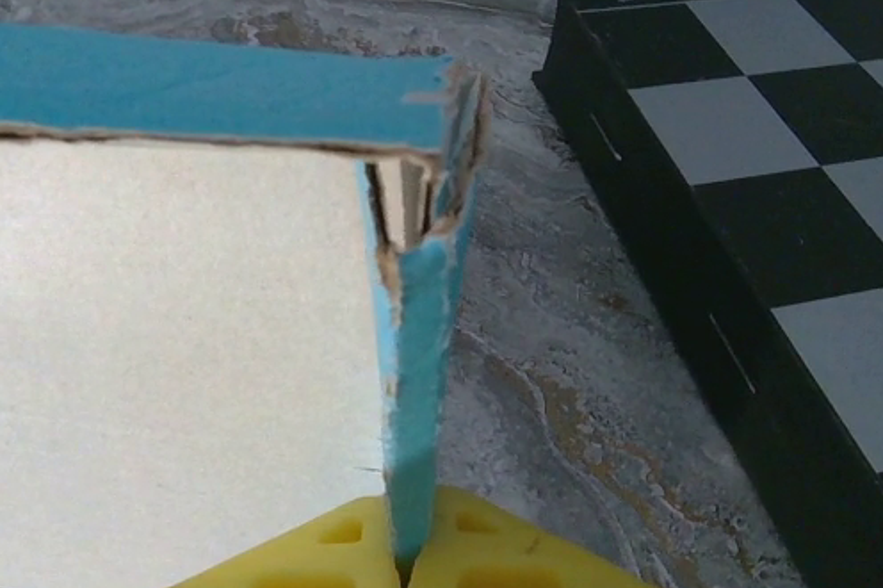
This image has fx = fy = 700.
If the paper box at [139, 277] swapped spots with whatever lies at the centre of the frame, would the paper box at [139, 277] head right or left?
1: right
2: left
1
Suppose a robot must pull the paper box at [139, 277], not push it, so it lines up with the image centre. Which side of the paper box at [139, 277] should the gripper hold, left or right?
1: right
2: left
1
